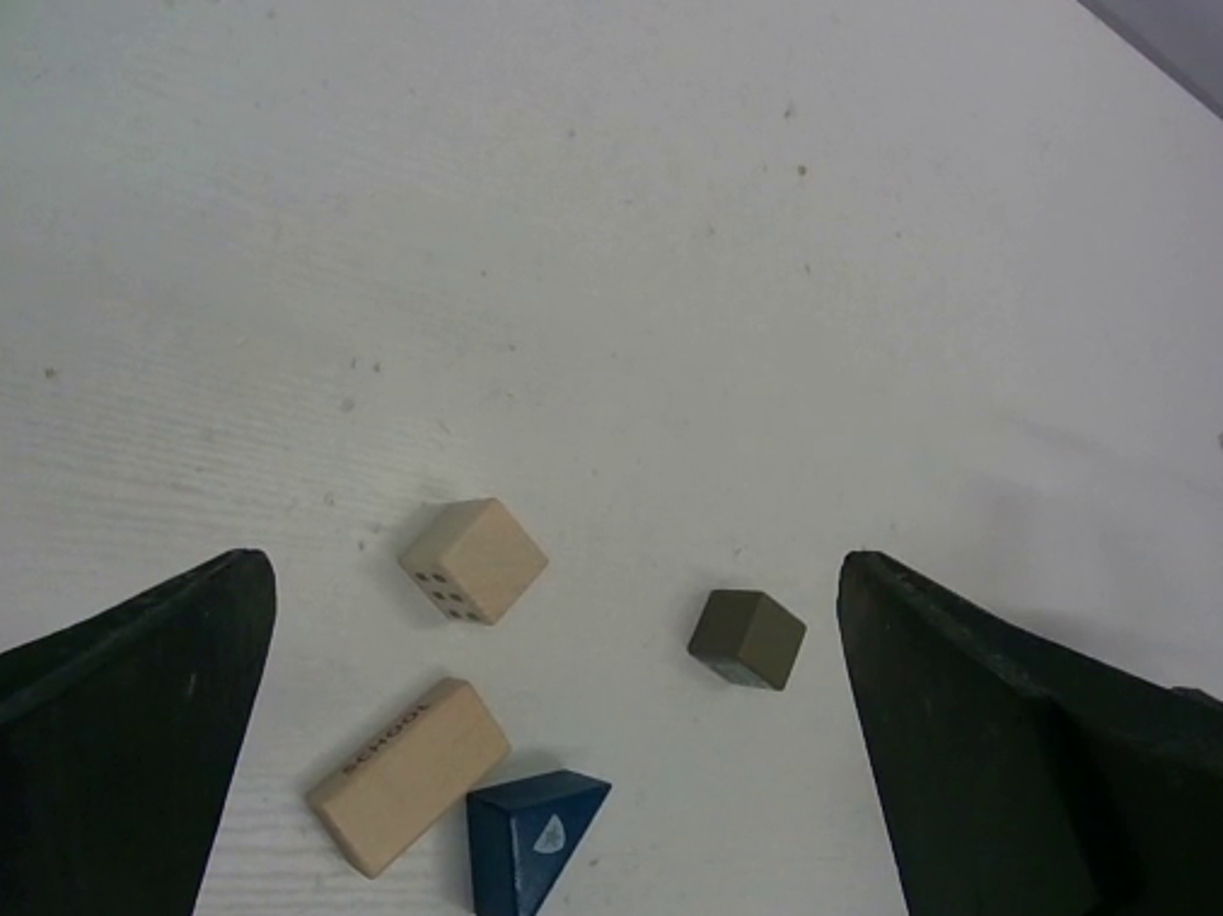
To bring the blue triangular wedge at <530, 849> horizontally closer to the dark grey cube at <745, 636>, is moving it leftward in the image the wrong way?
=> Yes.
Suppose someone pokes the long tan block at <407, 777> so it slides right in the picture; does it go toward the centre or away from the centre of the frame?
=> Toward the centre.
If a person has spotted the blue triangular wedge at <530, 849>, is looking leftward in the picture the right advice for finding the dark grey cube at <745, 636>?
=> No.
